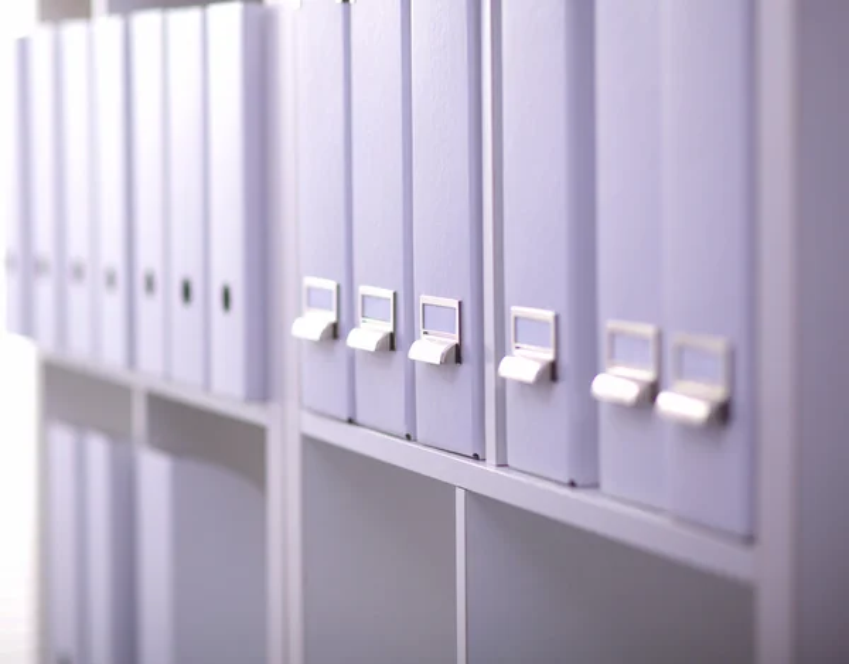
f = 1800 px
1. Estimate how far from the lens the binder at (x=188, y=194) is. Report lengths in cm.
149.6 cm
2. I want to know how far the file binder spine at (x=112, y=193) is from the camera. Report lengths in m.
1.631 m
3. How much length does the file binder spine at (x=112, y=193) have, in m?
0.316 m
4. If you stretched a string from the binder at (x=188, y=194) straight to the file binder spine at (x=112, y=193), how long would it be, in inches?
6.4 in
